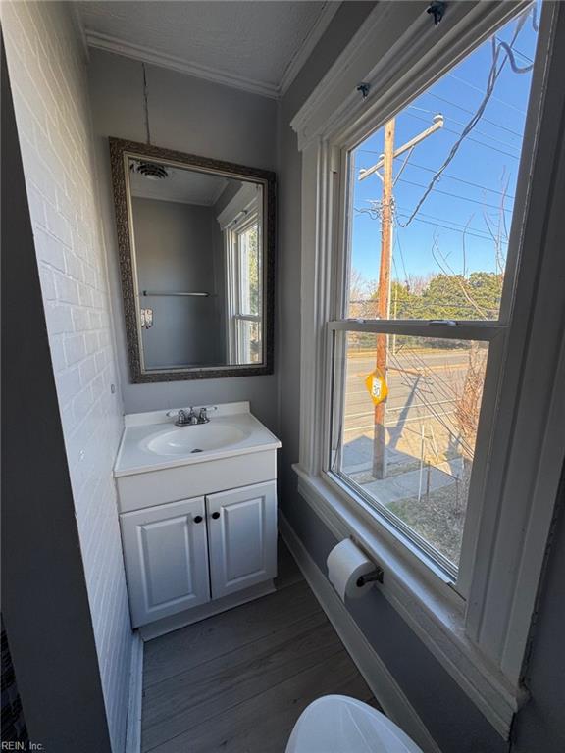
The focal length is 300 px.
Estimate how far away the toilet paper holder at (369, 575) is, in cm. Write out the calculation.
Edges: (356, 580), (383, 574)
Physical span ≈ 9.0 cm
Span in pixels = √((383 − 356)² + (580 − 574)²) = 28 px
Depth = focal length × physical span / span in pixels = 300 × 9.0 / 28 = 96.4 cm
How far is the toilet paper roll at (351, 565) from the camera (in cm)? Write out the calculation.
Edges: (330, 551), (364, 589)
Physical span ≈ 17.0 cm
Span in pixels = √((364 − 330)² + (589 − 551)²) = 51 px
Depth = focal length × physical span / span in pixels = 300 × 17.0 / 51 = 100.0 cm
